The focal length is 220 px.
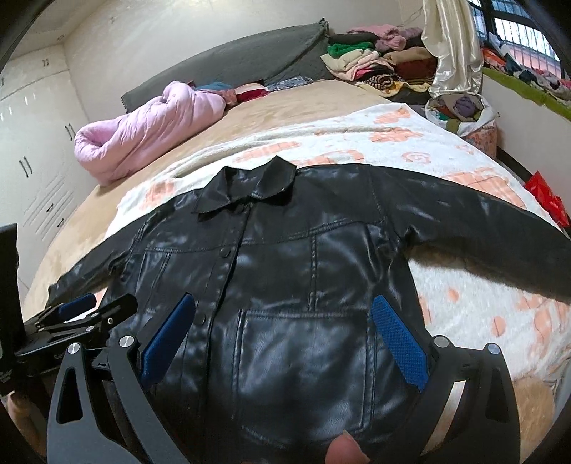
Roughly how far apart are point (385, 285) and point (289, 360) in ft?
0.38

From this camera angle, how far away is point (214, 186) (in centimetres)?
41.3

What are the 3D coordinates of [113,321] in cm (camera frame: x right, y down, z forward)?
(-12.6, 6.4, 11.6)

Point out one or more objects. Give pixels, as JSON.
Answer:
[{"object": "red packet", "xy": [546, 199]}]

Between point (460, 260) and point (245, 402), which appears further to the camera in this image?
point (460, 260)

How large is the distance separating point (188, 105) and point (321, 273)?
1117 millimetres

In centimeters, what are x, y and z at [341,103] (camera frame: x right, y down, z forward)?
(24.7, -55.9, 79.4)

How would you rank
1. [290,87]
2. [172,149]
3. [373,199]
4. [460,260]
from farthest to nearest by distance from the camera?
[290,87] → [172,149] → [373,199] → [460,260]

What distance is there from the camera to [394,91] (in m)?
1.15

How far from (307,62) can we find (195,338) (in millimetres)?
2090

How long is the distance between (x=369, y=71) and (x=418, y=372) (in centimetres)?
171.3

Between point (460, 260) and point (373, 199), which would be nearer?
point (460, 260)

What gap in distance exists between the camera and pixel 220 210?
376 mm

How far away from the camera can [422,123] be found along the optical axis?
479 millimetres

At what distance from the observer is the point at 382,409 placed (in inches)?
4.82

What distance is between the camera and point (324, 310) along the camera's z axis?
20.5 centimetres

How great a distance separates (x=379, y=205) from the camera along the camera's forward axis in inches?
10.30

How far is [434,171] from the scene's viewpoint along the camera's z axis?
0.32m
